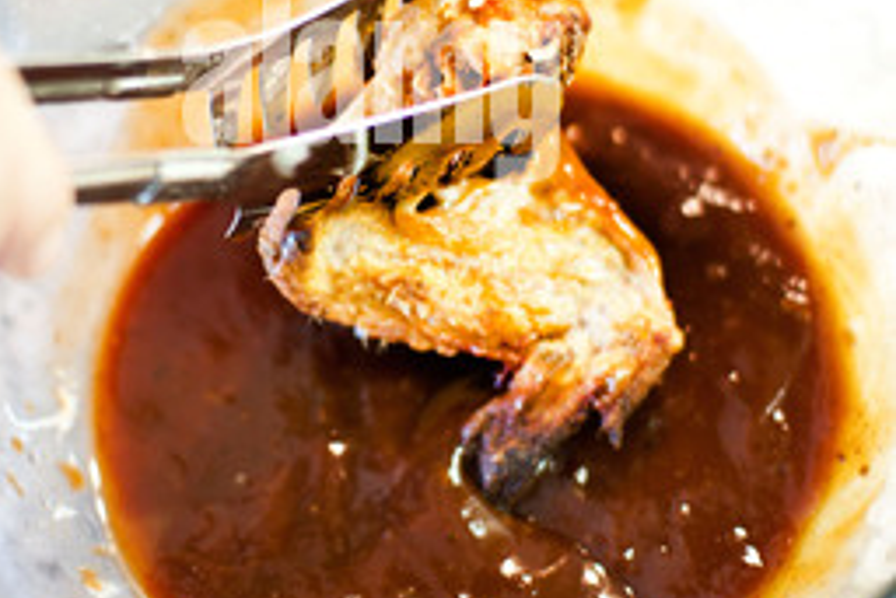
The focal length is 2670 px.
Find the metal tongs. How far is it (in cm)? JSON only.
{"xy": [274, 92], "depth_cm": 56.0}
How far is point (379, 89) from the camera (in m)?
0.57
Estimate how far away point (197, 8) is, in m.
0.65
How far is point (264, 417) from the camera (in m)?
0.58
